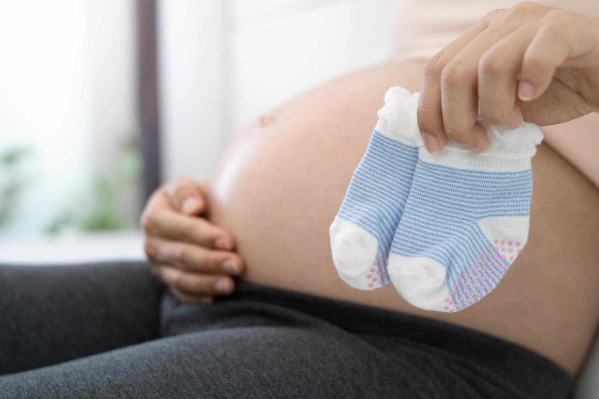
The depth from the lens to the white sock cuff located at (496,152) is 37.3 centimetres.
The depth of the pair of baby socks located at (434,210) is 38.6 centimetres.
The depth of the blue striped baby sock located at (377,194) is 39.4 centimetres.
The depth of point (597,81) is 34.5 centimetres.
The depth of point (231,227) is 52.9 centimetres.
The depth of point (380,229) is 39.3 centimetres.
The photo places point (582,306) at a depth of 46.3 centimetres.
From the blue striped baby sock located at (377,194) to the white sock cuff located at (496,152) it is 6.1 centimetres.
